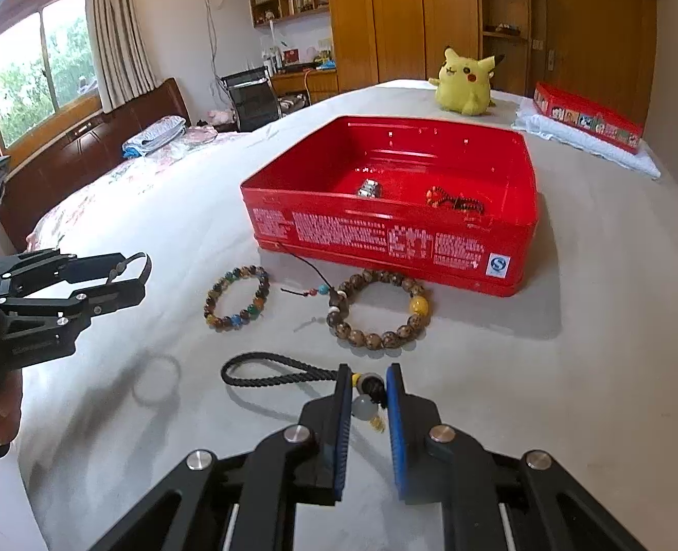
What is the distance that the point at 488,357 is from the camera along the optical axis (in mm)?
183

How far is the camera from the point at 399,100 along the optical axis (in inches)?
28.84

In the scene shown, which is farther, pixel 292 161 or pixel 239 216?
pixel 239 216

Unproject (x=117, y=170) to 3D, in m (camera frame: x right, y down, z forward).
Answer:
(-1.577, -0.761, 1.735)

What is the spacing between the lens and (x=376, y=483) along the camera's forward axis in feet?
0.45

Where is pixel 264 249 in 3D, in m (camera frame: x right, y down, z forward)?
(-0.073, -0.026, 0.303)

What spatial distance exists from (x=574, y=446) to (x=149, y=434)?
276 millimetres

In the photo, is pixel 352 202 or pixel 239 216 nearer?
pixel 352 202

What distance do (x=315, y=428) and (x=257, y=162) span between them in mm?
488

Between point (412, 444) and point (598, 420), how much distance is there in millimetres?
162

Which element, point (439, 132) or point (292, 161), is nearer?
point (292, 161)

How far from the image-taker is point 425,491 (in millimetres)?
57

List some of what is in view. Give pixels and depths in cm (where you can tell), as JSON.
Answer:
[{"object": "small gold charm", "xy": [377, 423]}, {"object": "yellow plush toy", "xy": [463, 82], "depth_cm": 53.9}]

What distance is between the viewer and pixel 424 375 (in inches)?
7.19

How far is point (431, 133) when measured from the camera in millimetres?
369

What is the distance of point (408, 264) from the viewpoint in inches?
9.37

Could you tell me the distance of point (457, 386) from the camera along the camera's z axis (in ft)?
0.57

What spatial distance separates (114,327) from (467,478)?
1.064 feet
